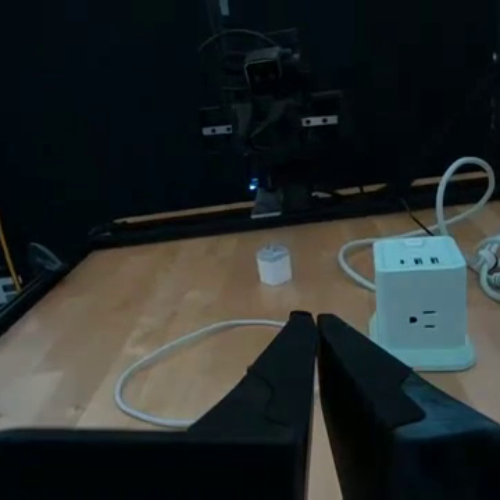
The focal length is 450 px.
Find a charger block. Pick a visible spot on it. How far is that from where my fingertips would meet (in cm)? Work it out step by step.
Where the fingertips would meet: at (310, 333), depth ≈ 11.0 cm
Charger block: at (418, 321), depth ≈ 35.2 cm
Ahead = object depth - fingertip depth = 35.2 - 11.0 = 24.2 cm
Right of the fingertips ≈ 10.8 cm
Down from the fingertips ≈ 3.3 cm
Straight-line distance = √(ahead² + right² + down²) = √(24.2² + 10.8² + 3.3²) = 26.7 cm
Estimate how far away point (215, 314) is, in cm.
50.6
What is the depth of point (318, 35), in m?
1.02
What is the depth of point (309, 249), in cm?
63.8
